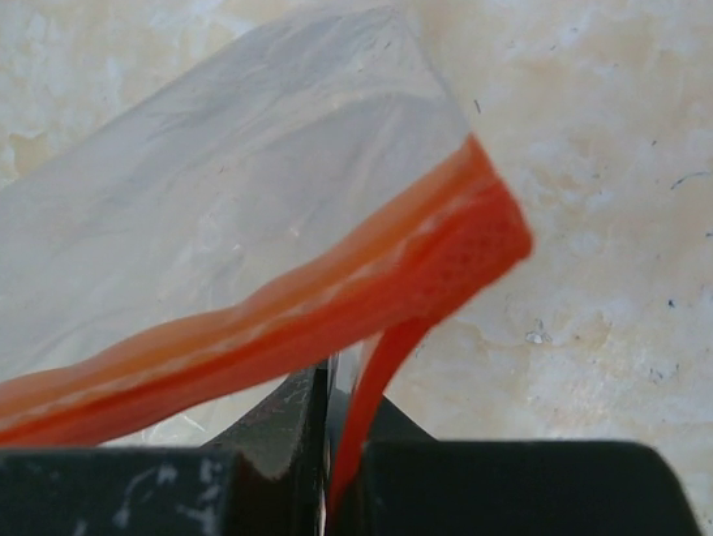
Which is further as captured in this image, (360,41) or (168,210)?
(168,210)

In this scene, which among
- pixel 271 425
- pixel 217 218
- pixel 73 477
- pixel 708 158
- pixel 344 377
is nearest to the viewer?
pixel 73 477

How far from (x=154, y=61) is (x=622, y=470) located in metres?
0.329

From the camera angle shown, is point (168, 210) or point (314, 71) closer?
point (314, 71)

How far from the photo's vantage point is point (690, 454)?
0.791 ft

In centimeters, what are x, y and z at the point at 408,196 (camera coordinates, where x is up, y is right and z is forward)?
(3.8, 2.7, 27.1)

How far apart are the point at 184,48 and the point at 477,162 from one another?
0.181m

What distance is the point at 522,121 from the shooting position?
255mm

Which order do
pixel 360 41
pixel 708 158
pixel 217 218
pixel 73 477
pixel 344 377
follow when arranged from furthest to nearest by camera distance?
pixel 217 218, pixel 360 41, pixel 708 158, pixel 344 377, pixel 73 477

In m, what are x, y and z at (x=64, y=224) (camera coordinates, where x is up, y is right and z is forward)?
(0.027, -0.186, 0.318)

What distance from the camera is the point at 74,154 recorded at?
31.5cm

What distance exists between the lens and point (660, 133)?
0.792ft

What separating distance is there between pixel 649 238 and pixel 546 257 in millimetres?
47

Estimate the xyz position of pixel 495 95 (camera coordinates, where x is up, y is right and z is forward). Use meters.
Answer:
(0.086, 0.069, 0.258)

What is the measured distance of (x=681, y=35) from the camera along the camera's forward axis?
0.239 meters

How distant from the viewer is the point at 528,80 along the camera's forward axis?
10.00 inches

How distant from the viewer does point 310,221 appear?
28.4 cm

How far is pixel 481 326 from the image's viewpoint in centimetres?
26.2

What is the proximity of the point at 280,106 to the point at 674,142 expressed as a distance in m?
0.198

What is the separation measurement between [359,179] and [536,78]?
0.101 m

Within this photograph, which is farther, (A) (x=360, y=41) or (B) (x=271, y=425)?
(A) (x=360, y=41)

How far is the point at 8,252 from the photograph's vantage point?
326 millimetres

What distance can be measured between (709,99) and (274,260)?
22.6 centimetres
